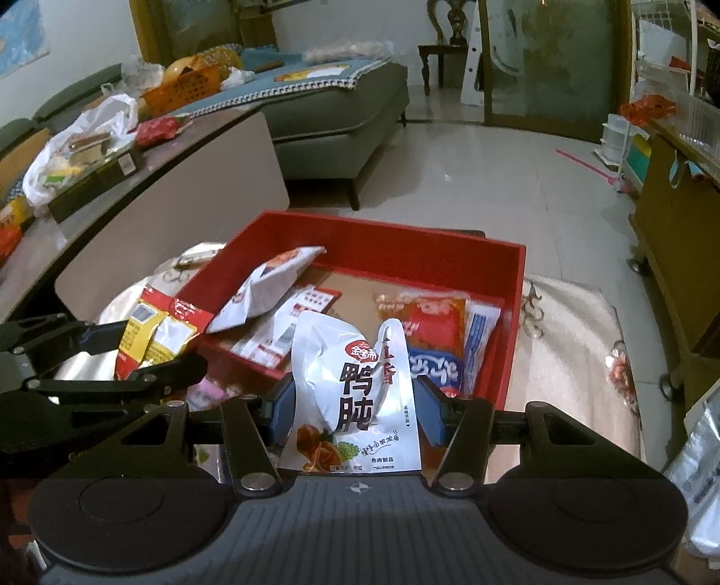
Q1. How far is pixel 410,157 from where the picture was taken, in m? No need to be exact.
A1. 1.25 m.

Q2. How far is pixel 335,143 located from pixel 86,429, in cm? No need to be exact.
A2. 86 cm.

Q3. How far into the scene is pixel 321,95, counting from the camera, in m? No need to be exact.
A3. 0.70 m.

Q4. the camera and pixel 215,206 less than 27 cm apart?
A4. No.

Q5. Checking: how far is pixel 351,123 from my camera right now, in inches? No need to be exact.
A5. 30 in.

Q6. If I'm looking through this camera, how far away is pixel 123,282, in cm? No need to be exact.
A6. 42 cm.

